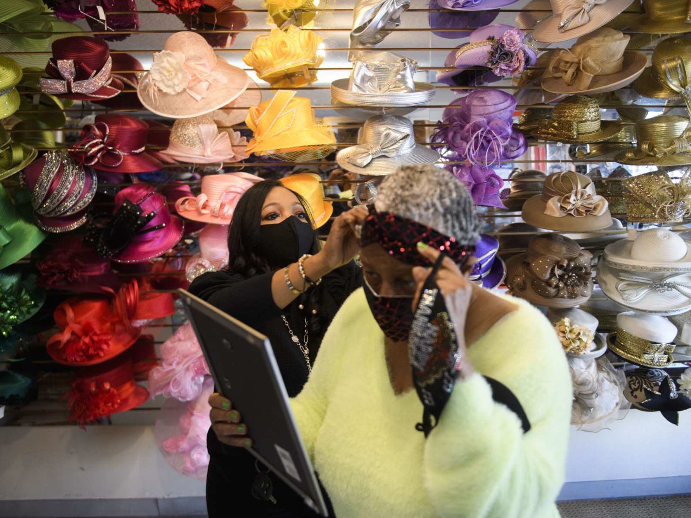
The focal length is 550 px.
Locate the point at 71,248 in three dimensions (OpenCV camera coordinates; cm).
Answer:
(-129, -5, 260)

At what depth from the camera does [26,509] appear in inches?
122

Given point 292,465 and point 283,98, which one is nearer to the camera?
point 292,465

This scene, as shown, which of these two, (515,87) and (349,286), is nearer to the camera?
(349,286)

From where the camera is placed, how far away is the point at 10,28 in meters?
2.66

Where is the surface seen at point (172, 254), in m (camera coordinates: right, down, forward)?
(-0.90, -0.02, 2.87)

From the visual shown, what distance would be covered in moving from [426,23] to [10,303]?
2.58m

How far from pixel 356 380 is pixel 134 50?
2.49 m

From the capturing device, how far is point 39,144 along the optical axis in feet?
8.76

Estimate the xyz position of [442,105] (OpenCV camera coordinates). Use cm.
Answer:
(48, -75, 267)

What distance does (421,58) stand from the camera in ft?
11.0

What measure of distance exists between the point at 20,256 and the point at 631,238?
8.96 ft

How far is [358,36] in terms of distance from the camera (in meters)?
2.33

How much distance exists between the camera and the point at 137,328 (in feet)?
8.98

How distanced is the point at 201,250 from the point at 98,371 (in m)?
0.83

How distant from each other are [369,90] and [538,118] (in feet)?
2.71

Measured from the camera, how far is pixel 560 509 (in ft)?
9.82

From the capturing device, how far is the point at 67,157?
244 centimetres

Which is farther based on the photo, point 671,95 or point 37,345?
point 37,345

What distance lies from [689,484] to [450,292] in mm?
3100

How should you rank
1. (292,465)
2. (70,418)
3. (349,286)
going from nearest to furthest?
(292,465) < (349,286) < (70,418)

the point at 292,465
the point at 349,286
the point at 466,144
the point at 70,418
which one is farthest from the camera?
the point at 70,418

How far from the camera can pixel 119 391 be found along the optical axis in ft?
9.08
